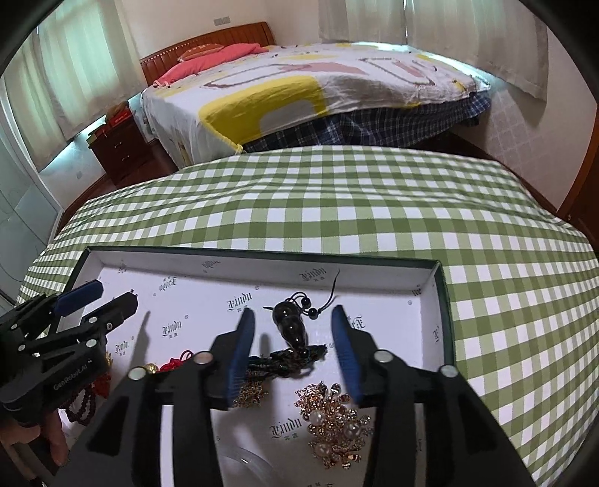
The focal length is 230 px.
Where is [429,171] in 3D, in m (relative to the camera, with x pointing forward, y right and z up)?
(0.247, 0.180, 0.114)

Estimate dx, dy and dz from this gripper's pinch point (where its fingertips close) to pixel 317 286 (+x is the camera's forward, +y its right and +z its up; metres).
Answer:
(0.023, 0.016, 0.017)

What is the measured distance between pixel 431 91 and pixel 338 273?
2.493ft

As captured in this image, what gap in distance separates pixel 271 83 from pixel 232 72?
0.359m

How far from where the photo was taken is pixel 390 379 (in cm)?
6.4

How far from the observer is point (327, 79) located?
1.059 ft

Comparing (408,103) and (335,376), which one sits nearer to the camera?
(335,376)

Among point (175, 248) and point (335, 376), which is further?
point (175, 248)

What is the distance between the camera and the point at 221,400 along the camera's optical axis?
0.203 ft

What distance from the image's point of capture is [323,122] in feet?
1.204

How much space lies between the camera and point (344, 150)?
11.53 inches

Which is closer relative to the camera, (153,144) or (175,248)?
(175,248)

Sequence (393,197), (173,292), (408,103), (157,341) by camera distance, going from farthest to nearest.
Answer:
1. (408,103)
2. (393,197)
3. (173,292)
4. (157,341)

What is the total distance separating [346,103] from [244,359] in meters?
0.457

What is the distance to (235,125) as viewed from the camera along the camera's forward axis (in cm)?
30.0

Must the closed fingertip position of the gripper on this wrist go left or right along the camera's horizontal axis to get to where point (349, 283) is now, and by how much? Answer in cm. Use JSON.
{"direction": "right", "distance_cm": 3.6}

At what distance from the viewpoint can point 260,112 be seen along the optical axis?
30.7cm

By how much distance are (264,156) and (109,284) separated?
25.7 cm

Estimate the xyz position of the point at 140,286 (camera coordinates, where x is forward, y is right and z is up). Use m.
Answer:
(0.180, -0.141, -0.027)

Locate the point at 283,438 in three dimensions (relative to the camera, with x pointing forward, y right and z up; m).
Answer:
(0.102, -0.004, -0.104)

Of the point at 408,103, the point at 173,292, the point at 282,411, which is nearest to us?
the point at 282,411

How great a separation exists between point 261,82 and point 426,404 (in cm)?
46.1

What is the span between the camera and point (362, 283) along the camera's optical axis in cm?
14.0

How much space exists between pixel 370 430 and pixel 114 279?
10.40 inches

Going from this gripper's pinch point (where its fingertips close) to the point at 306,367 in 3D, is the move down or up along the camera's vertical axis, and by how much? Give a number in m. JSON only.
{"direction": "down", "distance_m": 0.029}

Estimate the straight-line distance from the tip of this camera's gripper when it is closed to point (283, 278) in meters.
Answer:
0.034

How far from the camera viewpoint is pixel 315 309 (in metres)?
0.145
